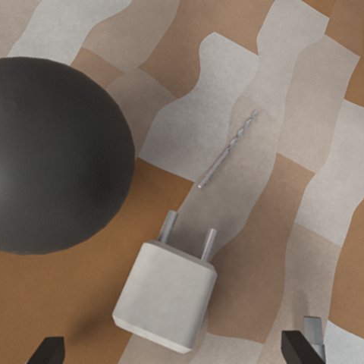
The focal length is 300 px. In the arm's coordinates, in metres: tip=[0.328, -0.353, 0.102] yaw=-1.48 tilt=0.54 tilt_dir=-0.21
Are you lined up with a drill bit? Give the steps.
Drill bit: pixel (225, 153)
Going straight down, the gripper lands at: (168, 337)
Error right in the picture: about 0.030 m
Error up in the picture: about 0.082 m
Picture right, in the arm's axes = (cos(yaw), sin(yaw)) = (cos(-1.48), sin(-1.48)) = (0.091, -0.996)
Picture up, in the arm's axes = (-sin(yaw), cos(yaw)) = (0.996, 0.091)
Move = error right * picture right + error up * picture up = 0.030 * (0.091, -0.996) + 0.082 * (0.996, 0.091) = (0.084, -0.022) m
Goal = tip + move = (0.328, -0.353) + (0.084, -0.022) = (0.412, -0.375) m
Length of the move = sqrt(0.084^2 + (-0.022)^2) = 0.087 m
Lined up (within 0.02 m)? 0.087 >= 0.02, so no
